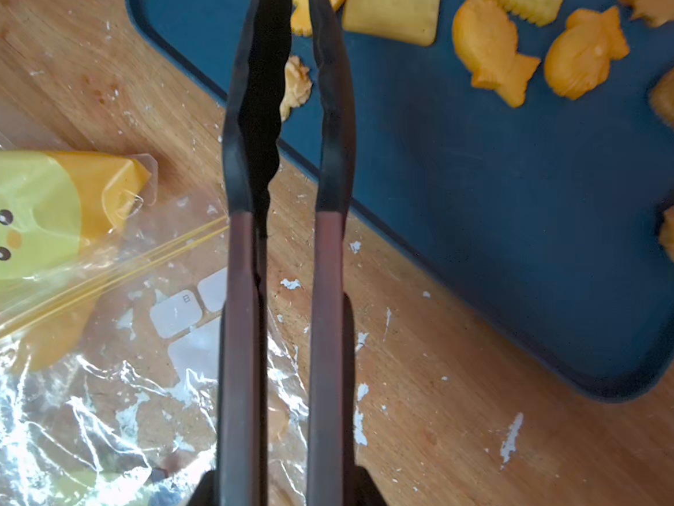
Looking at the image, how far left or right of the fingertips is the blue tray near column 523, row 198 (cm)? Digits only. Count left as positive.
-14.2
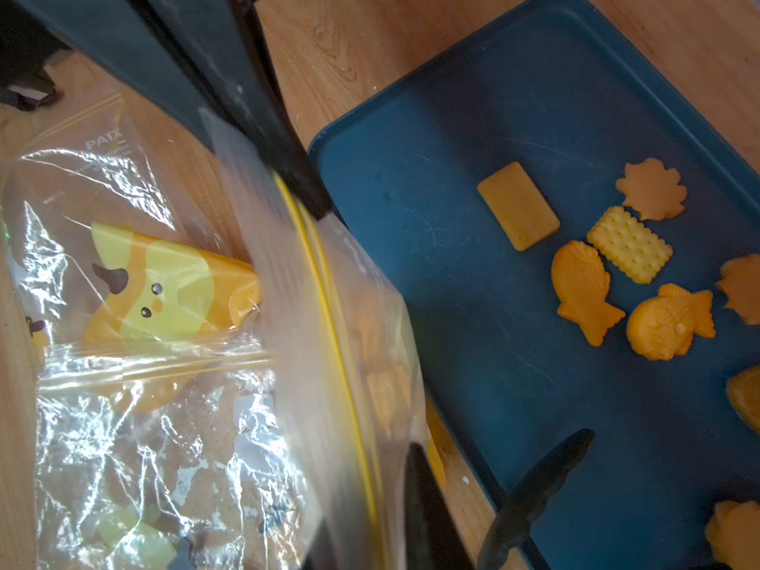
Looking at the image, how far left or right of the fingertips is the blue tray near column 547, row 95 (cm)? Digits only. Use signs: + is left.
-12.6
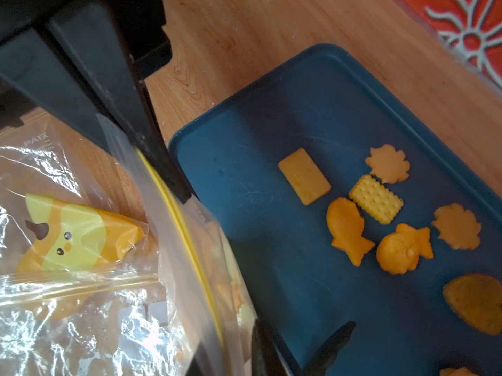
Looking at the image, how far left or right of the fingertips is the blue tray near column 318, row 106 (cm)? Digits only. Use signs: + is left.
-10.2
